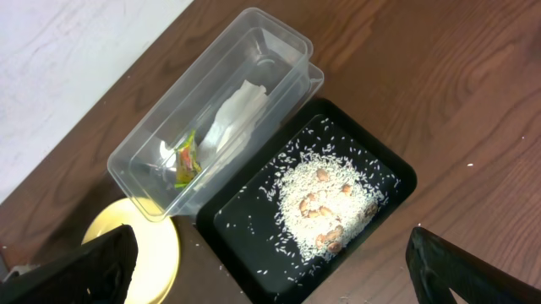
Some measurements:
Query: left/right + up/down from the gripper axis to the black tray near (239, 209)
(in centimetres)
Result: 4.6 cm left, then 19.1 cm down
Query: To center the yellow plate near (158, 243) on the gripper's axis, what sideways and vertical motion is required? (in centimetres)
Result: 18.0 cm left, then 25.1 cm down
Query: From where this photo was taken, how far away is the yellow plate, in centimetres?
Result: 44.4 cm
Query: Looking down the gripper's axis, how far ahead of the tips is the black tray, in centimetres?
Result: 27.9 cm
